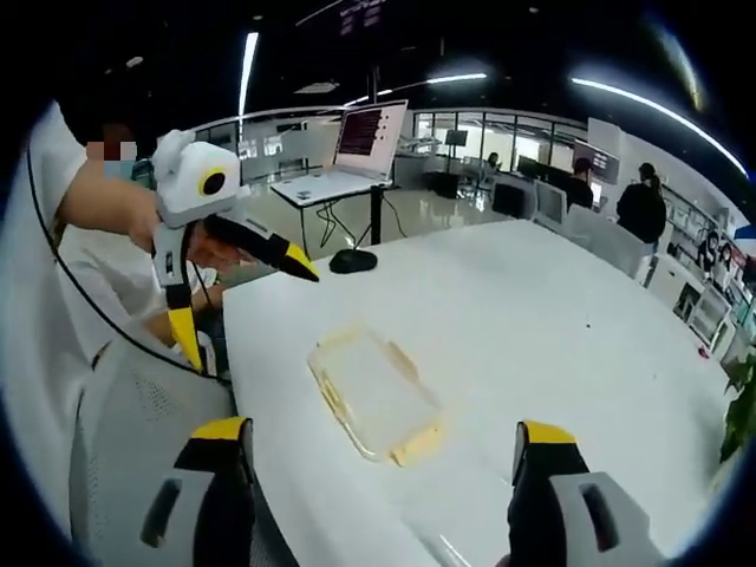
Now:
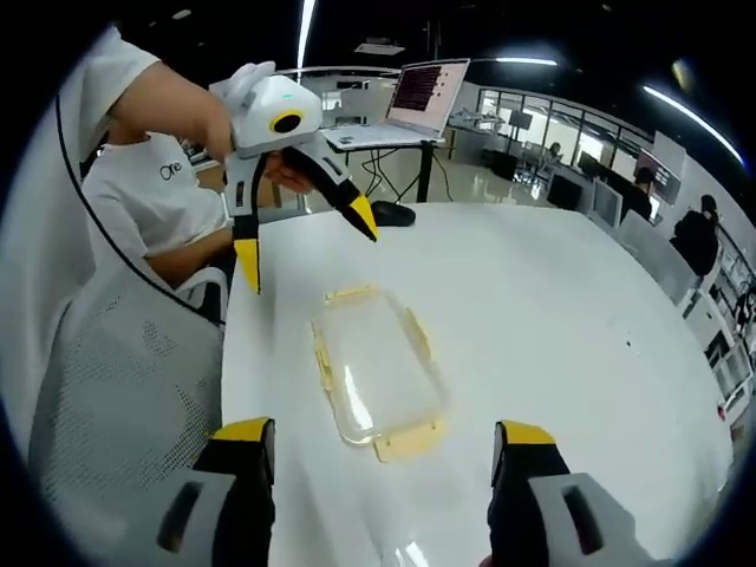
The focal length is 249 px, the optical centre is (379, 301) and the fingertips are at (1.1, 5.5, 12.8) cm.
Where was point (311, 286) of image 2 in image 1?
[300, 336]
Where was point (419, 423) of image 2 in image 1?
[424, 429]
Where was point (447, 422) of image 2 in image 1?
[447, 424]
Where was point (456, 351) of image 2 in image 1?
[439, 368]
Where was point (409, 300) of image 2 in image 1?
[390, 334]
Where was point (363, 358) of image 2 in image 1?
[361, 389]
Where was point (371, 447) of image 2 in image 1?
[390, 457]
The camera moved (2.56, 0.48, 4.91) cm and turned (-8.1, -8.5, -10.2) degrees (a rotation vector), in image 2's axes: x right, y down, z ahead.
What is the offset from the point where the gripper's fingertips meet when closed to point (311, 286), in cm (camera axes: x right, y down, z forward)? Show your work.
Match in image 1: (300, 336)
Lens distortion: too large to triangulate
Depth: about 32.5 cm
Right of the camera: about -9.1 cm
Down from the camera: about -2.0 cm
From the fingertips = (right, down, depth) - fingertips = (-9.1, -2.0, 32.5) - (1.1, 5.5, 12.8) = (-10.2, -7.5, 19.7) cm
Is that point where the fingertips would close? no
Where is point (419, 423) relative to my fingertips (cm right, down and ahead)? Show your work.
Match in image 1: (424, 429)
Lens distortion: too large to triangulate
Depth: about 20.3 cm
Right of the camera: about 3.6 cm
Down from the camera: about 11.0 cm
From the fingertips = (right, down, depth) - fingertips = (3.6, 11.0, 20.3) - (1.1, 5.5, 12.8) = (2.5, 5.5, 7.5) cm
Is that point where the fingertips would close? no
